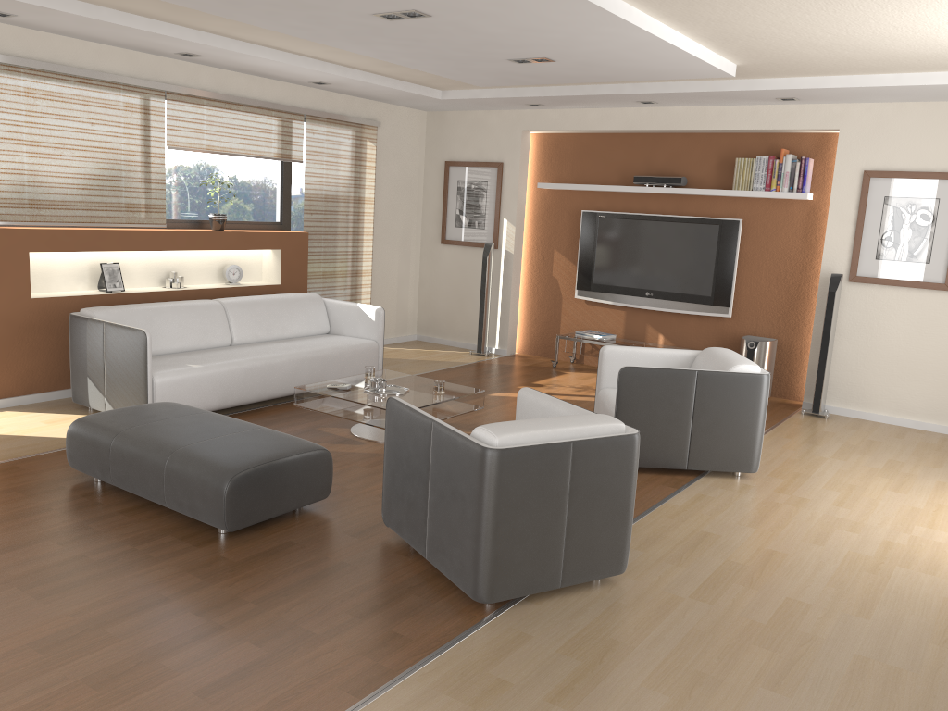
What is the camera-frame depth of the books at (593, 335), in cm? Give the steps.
Edge pixels: (575, 332), (615, 338)
Actual span parallel to the image plane: about 40.0 cm
Span in the image = sqrt((615 - 575)^2 + (338 - 332)^2) = 40 px
Focal length: about 820 px
Depth = focal length * actual span / span in the image = 820 * 40.0 / 40 = 820.0 cm
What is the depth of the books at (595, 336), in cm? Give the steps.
Edge pixels: (575, 332), (615, 338)
Actual span parallel to the image plane: about 40.5 cm
Span in the image = sqrt((615 - 575)^2 + (338 - 332)^2) = 40 px
Depth = focal length * actual span / span in the image = 820 * 40.5 / 40 = 830.2 cm
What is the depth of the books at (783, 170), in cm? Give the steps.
Edge pixels: (784, 148), (779, 191)
Actual span parallel to the image plane: about 37.0 cm
Span in the image = sqrt((784 - 779)^2 + (191 - 148)^2) = 43 px
Depth = focal length * actual span / span in the image = 820 * 37.0 / 43 = 705.6 cm
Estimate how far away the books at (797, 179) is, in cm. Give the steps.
Edge pixels: (798, 161), (795, 192)
Actual span parallel to the image plane: about 26.5 cm
Span in the image = sqrt((798 - 795)^2 + (192 - 161)^2) = 31 px
Depth = focal length * actual span / span in the image = 820 * 26.5 / 31 = 701.0 cm
